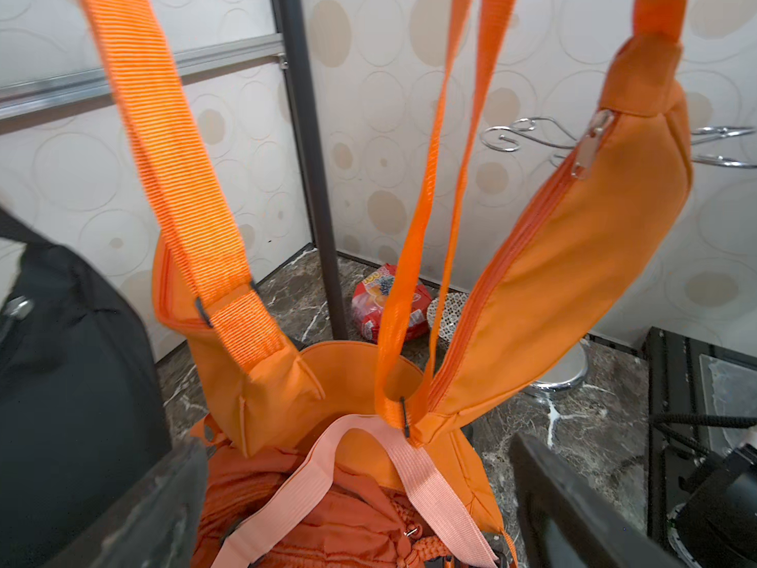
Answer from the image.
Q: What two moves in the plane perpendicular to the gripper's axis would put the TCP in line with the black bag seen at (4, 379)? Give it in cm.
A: 18.9 cm left, 4.8 cm down
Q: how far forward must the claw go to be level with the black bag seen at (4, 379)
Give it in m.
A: 0.075 m
